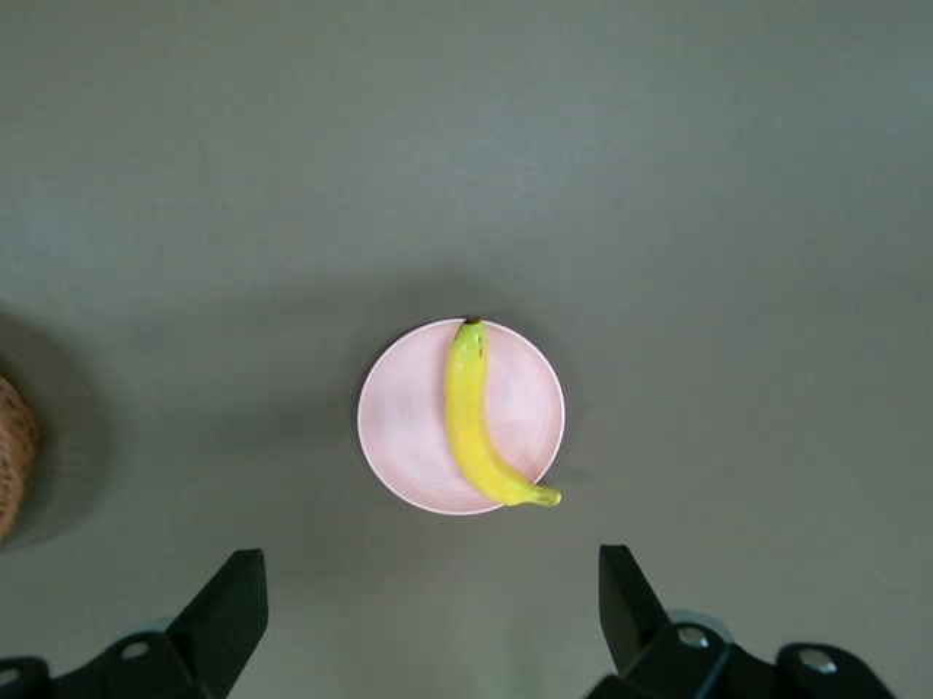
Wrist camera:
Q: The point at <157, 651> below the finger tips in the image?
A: Yes.
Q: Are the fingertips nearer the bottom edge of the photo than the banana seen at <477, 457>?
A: Yes.
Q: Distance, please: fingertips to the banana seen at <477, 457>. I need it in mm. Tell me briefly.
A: Looks like 372mm.
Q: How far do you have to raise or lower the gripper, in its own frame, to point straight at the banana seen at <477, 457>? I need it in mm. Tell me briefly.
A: Move the gripper 83mm down.
